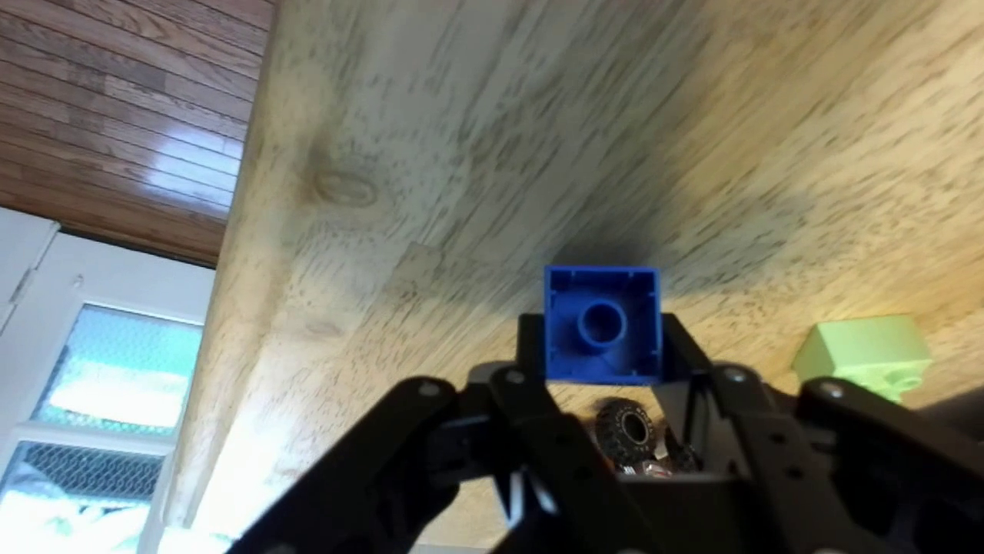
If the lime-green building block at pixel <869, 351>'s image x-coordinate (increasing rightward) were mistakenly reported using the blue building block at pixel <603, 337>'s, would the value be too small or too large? too small
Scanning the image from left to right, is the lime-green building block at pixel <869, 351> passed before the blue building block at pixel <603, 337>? no
